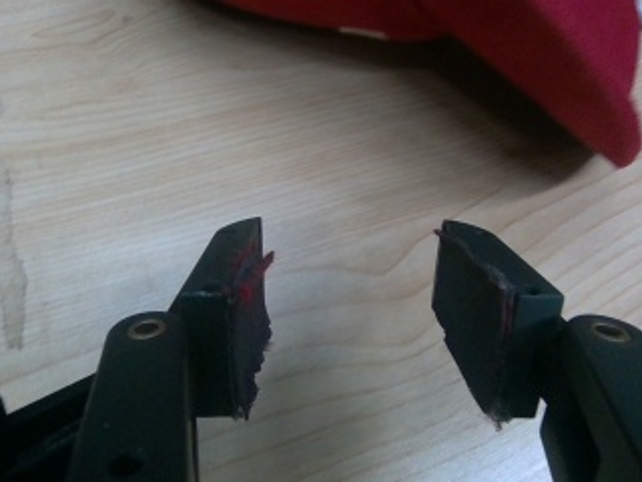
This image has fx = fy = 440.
i need the depth for the point at [253, 320]
Answer in centimetres. 8.9
What's the range from the camera to the red cap at [528, 51] (centimetres)? 12.8
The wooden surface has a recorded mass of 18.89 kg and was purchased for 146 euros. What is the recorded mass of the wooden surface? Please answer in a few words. 18.89 kg
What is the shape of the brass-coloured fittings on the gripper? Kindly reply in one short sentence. The brass-coloured fittings are round.
What depth would a depth sensor at the camera report for the point at [618, 308] (centimetres)? 15.0
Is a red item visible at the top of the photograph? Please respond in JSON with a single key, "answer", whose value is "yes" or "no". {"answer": "yes"}
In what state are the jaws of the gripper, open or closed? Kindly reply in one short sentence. The jaws of the gripper are open.
